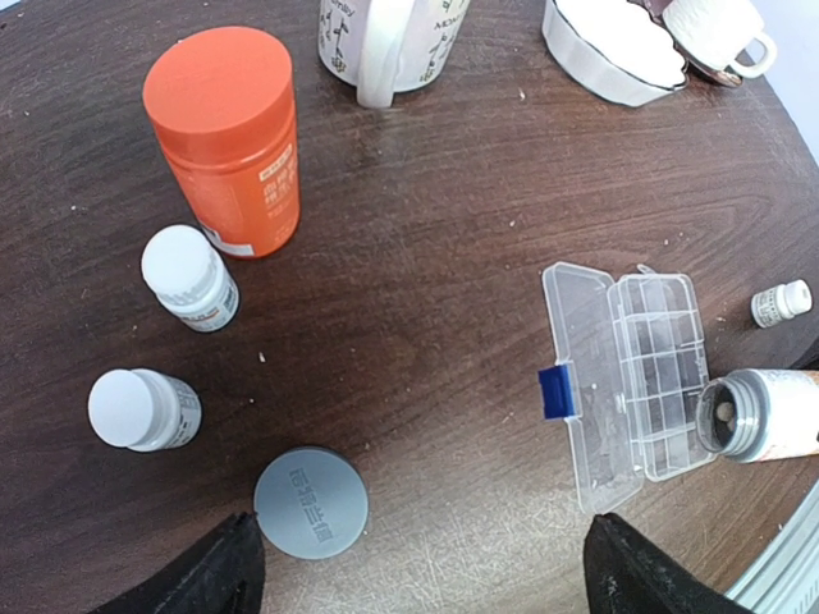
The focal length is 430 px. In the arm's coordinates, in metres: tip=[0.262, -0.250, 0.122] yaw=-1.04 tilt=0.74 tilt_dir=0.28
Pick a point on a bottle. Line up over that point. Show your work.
Bottle: pixel (218, 92)
Where the gripper would land: (373, 491)
Offset right in the picture: about -0.069 m
Offset up in the picture: about 0.126 m
Picture right, in the arm's axes = (cos(yaw), sin(yaw)) = (cos(-1.04), sin(-1.04)) = (0.506, -0.862)
Picture up, in the arm's axes = (-sin(yaw), cos(yaw)) = (0.862, 0.506)
Move = offset right * picture right + offset up * picture up = -0.069 * (0.506, -0.862) + 0.126 * (0.862, 0.506) = (0.074, 0.123) m
Goal = tip + move = (0.262, -0.250) + (0.074, 0.123) = (0.336, -0.127) m
Length of the move = sqrt(0.074^2 + 0.123^2) = 0.144 m
Lined up before the move (within 0.02 m)? 0.144 >= 0.02, so no
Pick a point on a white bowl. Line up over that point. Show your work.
White bowl: pixel (576, 54)
Where the gripper would land: (373, 491)
Offset right in the picture: about 0.134 m
Offset up in the picture: about 0.300 m
Picture right, in the arm's axes = (cos(yaw), sin(yaw)) = (cos(-1.04), sin(-1.04)) = (0.506, -0.862)
Picture up, in the arm's axes = (-sin(yaw), cos(yaw)) = (0.862, 0.506)
Move = offset right * picture right + offset up * picture up = 0.134 * (0.506, -0.862) + 0.300 * (0.862, 0.506) = (0.326, 0.036) m
Goal = tip + move = (0.262, -0.250) + (0.326, 0.036) = (0.588, -0.214) m
Length of the move = sqrt(0.326^2 + 0.036^2) = 0.328 m
Lined up before the move (within 0.02 m)? 0.328 >= 0.02, so no
